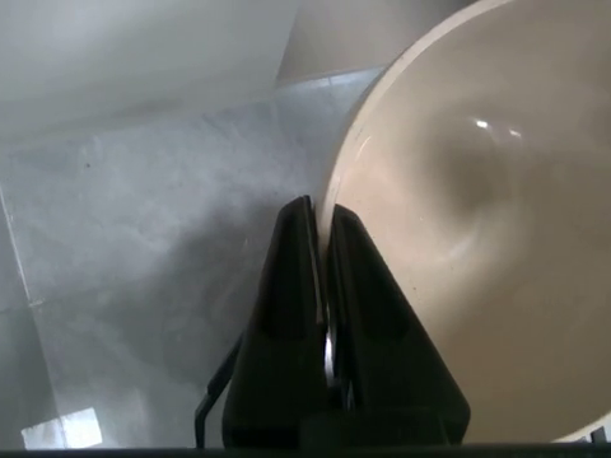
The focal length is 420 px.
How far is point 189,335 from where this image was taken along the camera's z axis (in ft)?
2.355

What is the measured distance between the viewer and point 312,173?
73.1cm

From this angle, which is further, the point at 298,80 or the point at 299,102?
the point at 299,102

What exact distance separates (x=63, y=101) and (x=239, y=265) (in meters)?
0.408

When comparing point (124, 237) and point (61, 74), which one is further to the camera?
point (124, 237)

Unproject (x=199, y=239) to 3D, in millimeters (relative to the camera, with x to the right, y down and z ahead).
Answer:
(-184, 18, 705)

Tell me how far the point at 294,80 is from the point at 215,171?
209 mm

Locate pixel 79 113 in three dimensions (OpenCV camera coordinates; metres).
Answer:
(-0.239, -0.122, 0.425)

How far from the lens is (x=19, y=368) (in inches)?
24.18

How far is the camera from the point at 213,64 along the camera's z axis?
38.1 centimetres

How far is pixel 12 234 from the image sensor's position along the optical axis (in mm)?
649

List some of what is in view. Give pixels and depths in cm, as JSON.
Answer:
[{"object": "floor tiles", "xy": [111, 293], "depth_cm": 68.4}]

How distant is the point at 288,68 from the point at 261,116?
0.445 feet

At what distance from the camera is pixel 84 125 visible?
470 millimetres

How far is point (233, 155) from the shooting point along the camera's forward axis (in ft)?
2.321

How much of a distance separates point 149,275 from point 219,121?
29.0 cm

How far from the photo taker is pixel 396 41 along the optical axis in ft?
2.020

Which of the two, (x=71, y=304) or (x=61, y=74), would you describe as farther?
(x=71, y=304)
